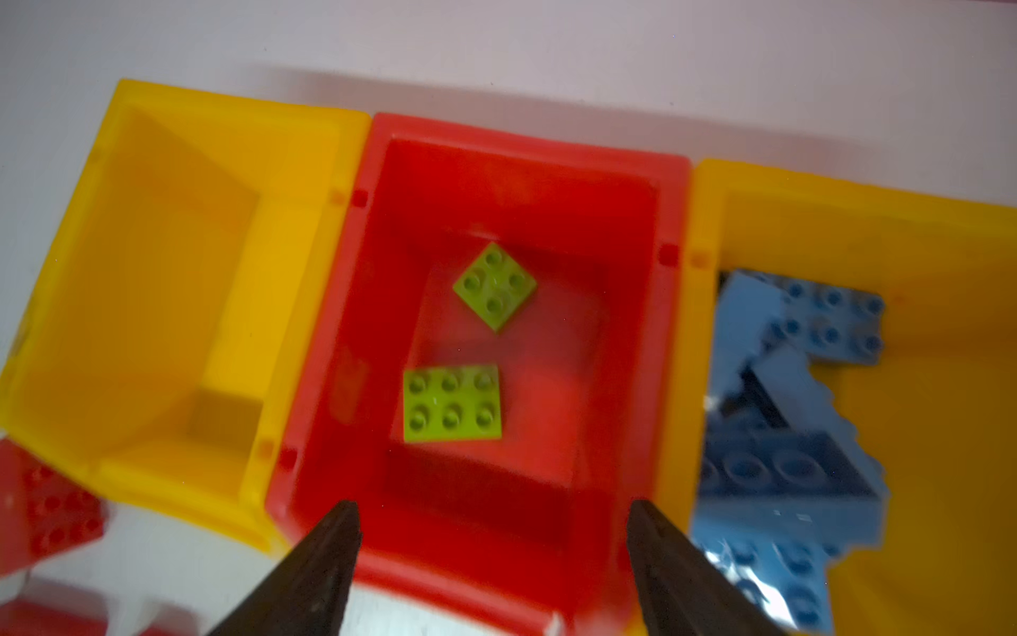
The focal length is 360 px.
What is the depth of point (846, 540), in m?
0.12
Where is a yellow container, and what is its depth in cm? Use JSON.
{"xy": [150, 376], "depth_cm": 18.9}
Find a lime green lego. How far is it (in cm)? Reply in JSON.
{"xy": [496, 285], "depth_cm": 18.2}
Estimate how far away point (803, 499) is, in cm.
12.0
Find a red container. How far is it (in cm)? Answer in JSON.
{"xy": [496, 522], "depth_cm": 18.0}
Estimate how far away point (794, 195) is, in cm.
12.0
